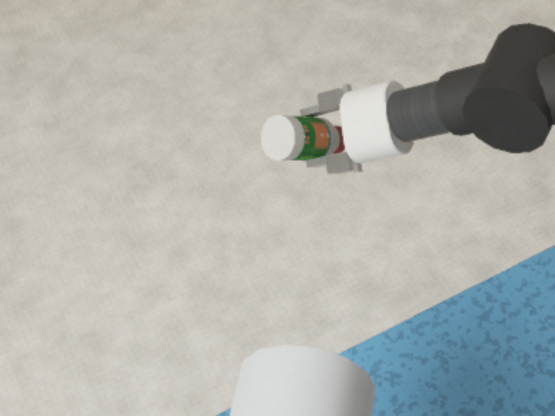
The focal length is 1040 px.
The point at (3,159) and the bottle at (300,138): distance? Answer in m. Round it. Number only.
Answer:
1.3
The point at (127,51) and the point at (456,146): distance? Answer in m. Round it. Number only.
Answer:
0.8
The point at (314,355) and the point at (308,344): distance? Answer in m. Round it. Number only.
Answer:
1.1
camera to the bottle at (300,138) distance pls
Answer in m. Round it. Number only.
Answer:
1.0
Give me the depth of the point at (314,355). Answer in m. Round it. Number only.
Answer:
0.7
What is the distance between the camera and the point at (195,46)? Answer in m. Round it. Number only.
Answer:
2.3
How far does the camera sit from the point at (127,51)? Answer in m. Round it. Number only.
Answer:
2.3
